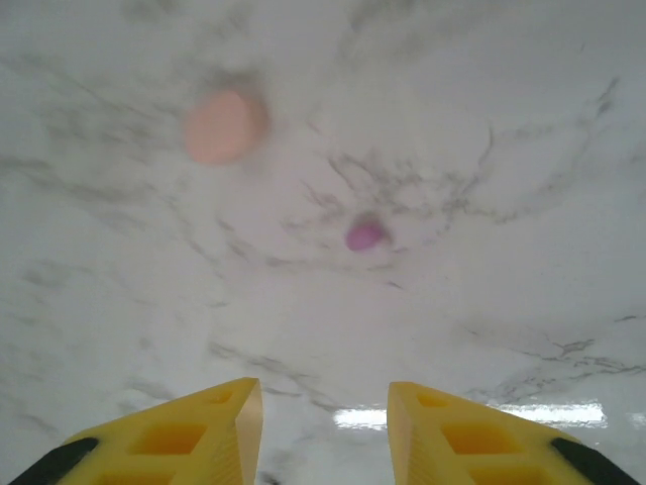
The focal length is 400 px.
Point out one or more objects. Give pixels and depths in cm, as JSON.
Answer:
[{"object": "table", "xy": [524, 122], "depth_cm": 19.6}, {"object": "loose purple earbud", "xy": [364, 236], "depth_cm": 23.1}]

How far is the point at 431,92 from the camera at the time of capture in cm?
21.4

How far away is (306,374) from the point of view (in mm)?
280

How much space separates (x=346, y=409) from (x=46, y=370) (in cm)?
37.8

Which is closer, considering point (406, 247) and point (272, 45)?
point (406, 247)

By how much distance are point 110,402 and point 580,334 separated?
1.366ft

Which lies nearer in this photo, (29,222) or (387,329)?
(387,329)

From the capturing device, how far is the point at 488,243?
0.212 meters

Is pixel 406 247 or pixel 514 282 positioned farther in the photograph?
pixel 406 247

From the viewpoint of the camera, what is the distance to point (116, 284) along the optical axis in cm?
36.4

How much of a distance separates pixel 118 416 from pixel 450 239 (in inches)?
14.65

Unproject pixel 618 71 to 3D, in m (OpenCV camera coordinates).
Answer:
(0.133, -0.077, 0.176)

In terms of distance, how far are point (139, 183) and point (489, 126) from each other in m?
0.272

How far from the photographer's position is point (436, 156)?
21.8 cm

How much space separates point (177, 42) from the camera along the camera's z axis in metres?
0.290

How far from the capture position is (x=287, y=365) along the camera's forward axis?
287 mm

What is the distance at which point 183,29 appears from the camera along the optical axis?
11.25 inches

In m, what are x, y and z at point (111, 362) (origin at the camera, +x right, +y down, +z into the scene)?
(-0.210, 0.118, 0.386)
